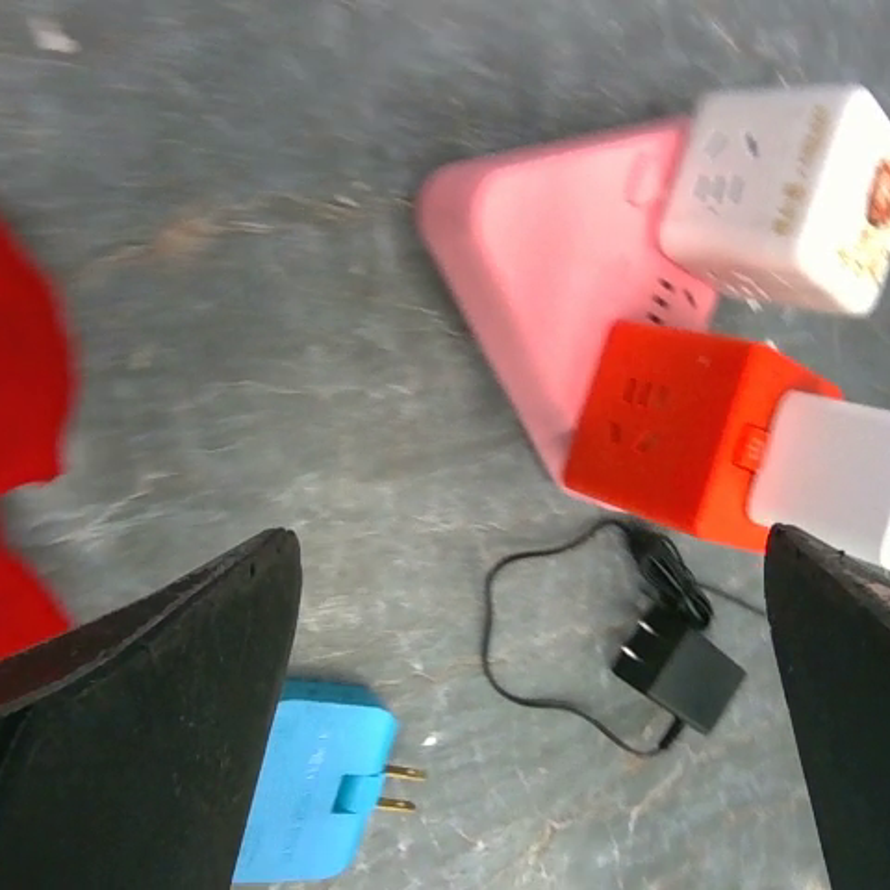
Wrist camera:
(1) Is my end effector aligned on the white cube socket @ (796,177) inside 2 inches? (yes/no)
Solution: no
(2) How far forward until the jaws are level with the black adapter @ (672,662) (inches)?
Solution: ~2.4 inches
(3) From fingertips to the blue plug @ (332,731), what's the distance (inches)?
Solution: ~6.2 inches
(4) Still short of the white cube socket @ (796,177) after the jaws advance 4 inches straight ahead? (yes/no)
Solution: yes
